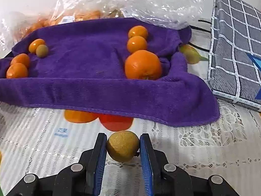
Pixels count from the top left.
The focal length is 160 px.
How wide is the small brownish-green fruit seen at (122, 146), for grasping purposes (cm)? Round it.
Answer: 2
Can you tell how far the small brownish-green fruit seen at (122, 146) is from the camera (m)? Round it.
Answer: 0.11
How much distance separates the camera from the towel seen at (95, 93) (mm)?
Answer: 158
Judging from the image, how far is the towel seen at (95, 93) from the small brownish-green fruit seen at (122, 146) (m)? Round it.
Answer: 0.07
